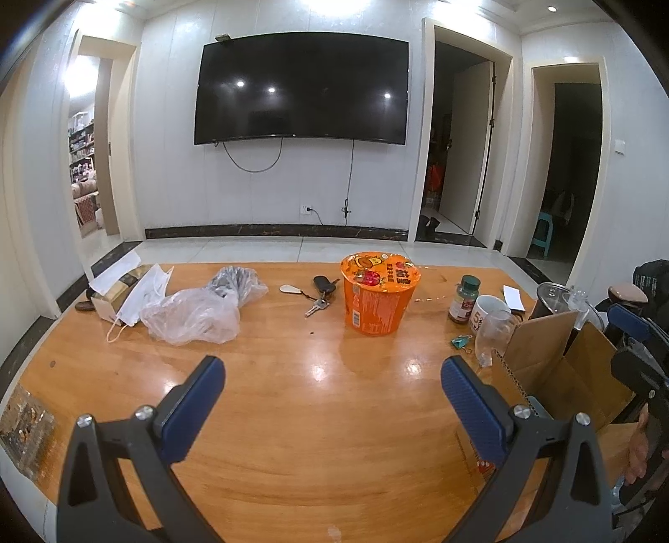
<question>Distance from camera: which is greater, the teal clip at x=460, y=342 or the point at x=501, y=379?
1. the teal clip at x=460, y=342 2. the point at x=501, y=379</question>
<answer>1.</answer>
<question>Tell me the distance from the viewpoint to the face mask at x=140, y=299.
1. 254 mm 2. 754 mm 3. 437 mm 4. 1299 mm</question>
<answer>3.</answer>
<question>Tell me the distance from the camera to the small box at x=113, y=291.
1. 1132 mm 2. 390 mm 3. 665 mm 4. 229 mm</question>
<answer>2.</answer>
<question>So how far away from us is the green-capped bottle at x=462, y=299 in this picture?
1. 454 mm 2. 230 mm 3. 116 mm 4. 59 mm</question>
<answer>1.</answer>
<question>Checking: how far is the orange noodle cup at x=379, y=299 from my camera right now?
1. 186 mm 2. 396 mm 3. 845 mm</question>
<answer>2.</answer>
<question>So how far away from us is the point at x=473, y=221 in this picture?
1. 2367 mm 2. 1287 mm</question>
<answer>1.</answer>
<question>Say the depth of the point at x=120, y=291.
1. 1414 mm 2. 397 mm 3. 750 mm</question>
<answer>2.</answer>
